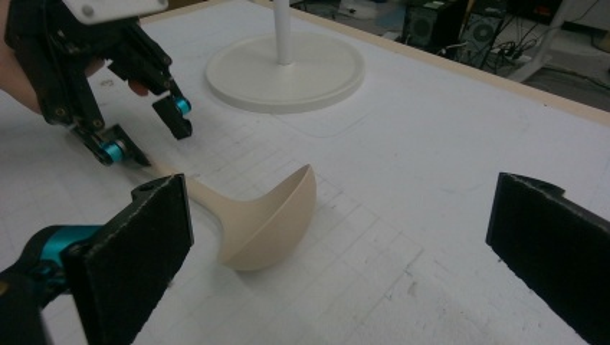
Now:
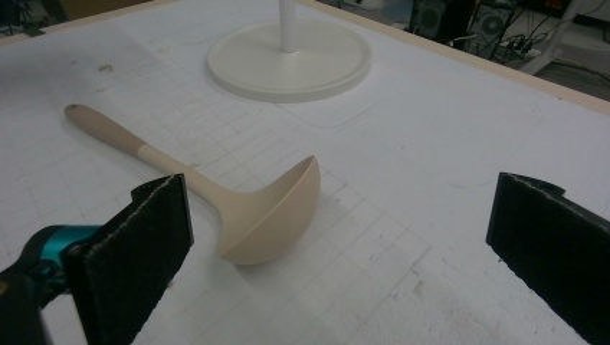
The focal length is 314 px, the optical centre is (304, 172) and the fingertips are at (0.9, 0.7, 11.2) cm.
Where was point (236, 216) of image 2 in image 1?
[237, 223]
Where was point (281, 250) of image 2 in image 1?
[280, 256]
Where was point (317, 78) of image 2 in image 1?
[312, 89]
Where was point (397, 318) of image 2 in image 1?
[393, 317]
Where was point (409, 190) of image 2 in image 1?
[402, 195]
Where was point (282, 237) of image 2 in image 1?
[281, 243]
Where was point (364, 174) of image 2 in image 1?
[359, 181]
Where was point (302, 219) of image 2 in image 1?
[300, 225]
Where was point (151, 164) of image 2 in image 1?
[153, 175]
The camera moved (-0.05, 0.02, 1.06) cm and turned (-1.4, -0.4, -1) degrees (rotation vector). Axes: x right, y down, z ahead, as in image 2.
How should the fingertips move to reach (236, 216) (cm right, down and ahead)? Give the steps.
In image 1: (237, 223)
Lens distortion: small
Corrected for the turn = (237, 223) rotated by (1.4, 0.4, 1) degrees = (239, 214)
Shift in x = 239 − 236 = 3 px, too small to triangulate
Estimated depth ≈ 22.4 cm
Right of the camera = (x − centre x) × depth / focal length = (236 − 304) × 22.4 / 314 = -4.9 cm
Down from the camera = (y − centre y) × depth / focal length = (216 − 172) × 22.4 / 314 = 3.1 cm
From the fingertips = (right, down, depth) − fingertips = (-4.9, 3.1, 22.4) − (0.9, 0.7, 11.2) = (-5.8, 2.4, 11.2) cm
Would the fingertips close on that exact spot? no
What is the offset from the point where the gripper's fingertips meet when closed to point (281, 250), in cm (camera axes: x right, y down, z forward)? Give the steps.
In image 1: (280, 256)
Lens distortion: small
Corrected for the turn = (280, 256) rotated by (1.4, 0.4, 1) degrees = (281, 247)
Shift in y = 247 − 250 = -3 px, too small to triangulate
Estimated depth ≈ 17.8 cm
Right of the camera = (x − centre x) × depth / focal length = (281 − 304) × 17.8 / 314 = -1.3 cm
Down from the camera = (y − centre y) × depth / focal length = (250 − 172) × 17.8 / 314 = 4.4 cm
From the fingertips = (right, down, depth) − fingertips = (-1.3, 4.4, 17.8) − (0.9, 0.7, 11.2) = (-2.2, 3.7, 6.6) cm
Would the fingertips close on that exact spot? no
